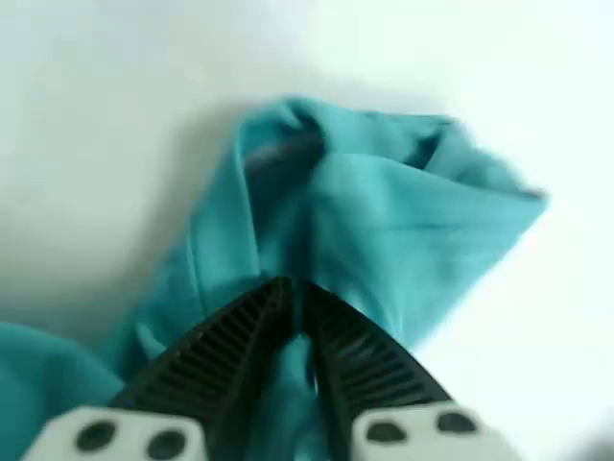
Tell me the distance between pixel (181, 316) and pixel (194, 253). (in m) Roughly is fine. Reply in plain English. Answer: I get 0.02 meters.
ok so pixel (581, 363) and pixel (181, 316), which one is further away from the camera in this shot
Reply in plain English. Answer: Pixel (581, 363) is more distant.
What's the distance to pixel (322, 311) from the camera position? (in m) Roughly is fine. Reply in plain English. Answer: Somewhere near 0.12 meters.
